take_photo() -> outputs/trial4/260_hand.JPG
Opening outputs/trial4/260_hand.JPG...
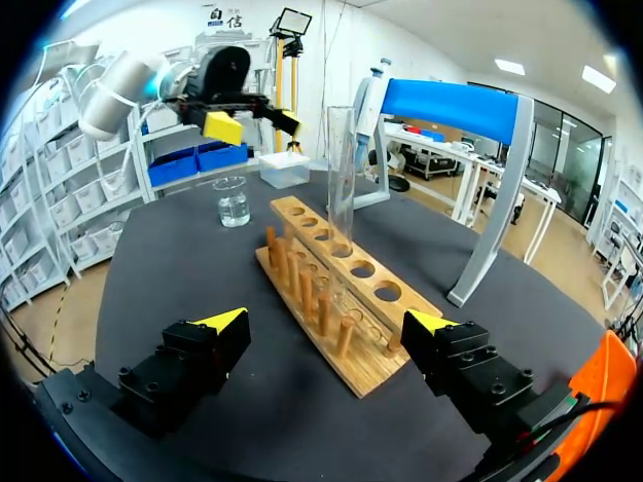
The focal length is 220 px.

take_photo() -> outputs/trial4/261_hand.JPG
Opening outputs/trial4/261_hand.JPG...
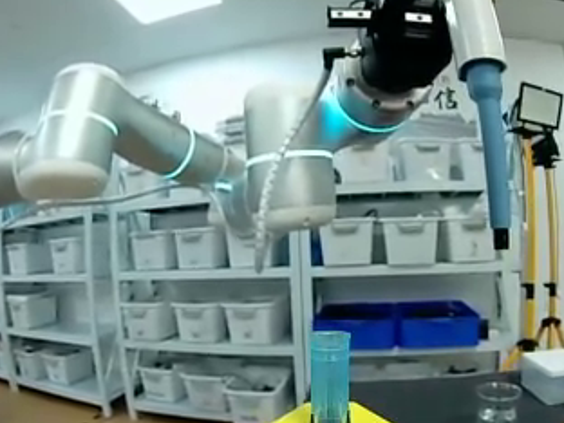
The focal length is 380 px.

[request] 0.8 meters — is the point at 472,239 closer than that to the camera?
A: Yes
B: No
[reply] B
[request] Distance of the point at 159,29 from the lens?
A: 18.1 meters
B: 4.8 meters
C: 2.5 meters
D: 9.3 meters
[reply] C
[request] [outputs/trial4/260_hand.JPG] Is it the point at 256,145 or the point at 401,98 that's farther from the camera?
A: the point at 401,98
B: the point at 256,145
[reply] B
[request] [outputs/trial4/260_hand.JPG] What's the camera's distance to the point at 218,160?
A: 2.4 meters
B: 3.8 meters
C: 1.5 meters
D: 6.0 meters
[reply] C
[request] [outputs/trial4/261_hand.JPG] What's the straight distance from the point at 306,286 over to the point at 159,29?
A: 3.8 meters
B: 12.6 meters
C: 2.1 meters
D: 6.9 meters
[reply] C
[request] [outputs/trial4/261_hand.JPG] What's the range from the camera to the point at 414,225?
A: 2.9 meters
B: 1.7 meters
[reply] B
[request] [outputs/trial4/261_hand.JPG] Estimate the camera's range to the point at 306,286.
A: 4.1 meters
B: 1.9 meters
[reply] B
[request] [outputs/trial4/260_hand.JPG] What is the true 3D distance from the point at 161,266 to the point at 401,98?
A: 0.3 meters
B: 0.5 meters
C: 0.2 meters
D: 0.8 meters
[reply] B
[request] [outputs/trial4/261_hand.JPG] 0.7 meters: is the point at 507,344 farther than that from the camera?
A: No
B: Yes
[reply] B
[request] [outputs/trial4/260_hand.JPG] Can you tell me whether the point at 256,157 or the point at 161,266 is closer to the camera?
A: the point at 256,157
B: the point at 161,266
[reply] B
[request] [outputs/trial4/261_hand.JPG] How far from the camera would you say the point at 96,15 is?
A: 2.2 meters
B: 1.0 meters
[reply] A
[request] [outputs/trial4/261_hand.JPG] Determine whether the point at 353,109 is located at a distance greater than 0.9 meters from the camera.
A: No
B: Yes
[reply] A
